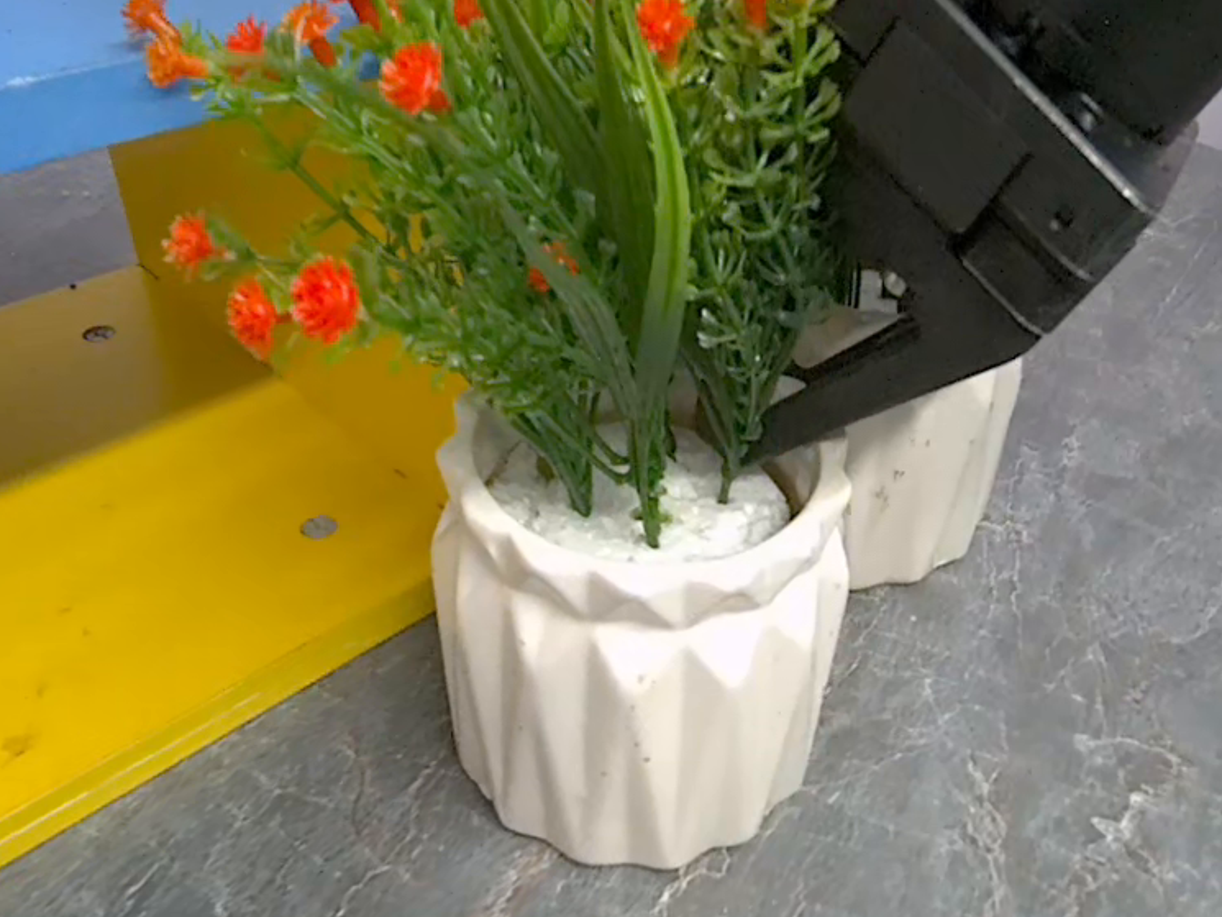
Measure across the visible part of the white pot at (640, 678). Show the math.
Real span ~ 8.1 cm
Opposite edges: (438, 621), (829, 667)
Apparent span = sqrt((829 - 438)**2 + (667 - 621)**2) = 394 px
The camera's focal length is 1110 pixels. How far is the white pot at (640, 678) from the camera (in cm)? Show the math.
Distance from the camera = focal length * real span / apparent span = 1110 * 8.1 / 394 = 22.8 cm
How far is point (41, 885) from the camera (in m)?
0.237
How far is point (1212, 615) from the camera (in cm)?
32.9
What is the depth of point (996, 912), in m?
0.250
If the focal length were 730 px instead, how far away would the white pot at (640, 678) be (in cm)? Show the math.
Distance from the camera = focal length * real span / apparent span = 730 * 8.1 / 394 = 15.0 cm
